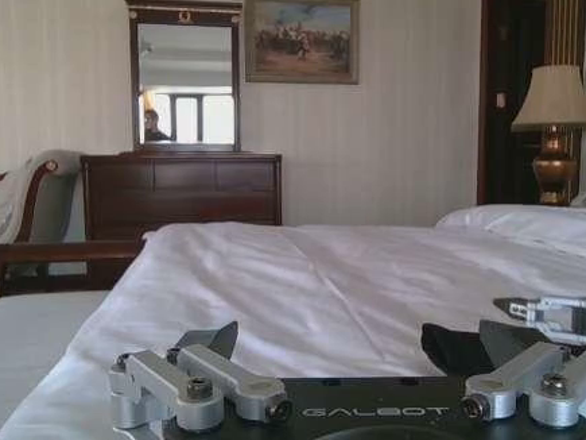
> Compared with the spot at column 550, row 267, is the spot at column 303, row 22 closer to the camera?
nope
> distance from camera to the spot at column 570, row 141?
About 274 centimeters.
> So how far away from us is the spot at column 22, row 26 in this picture?
Roughly 348 centimeters from the viewpoint.
> how far away is the spot at column 22, row 26 from the spot at column 303, row 22
Approximately 182 centimeters.
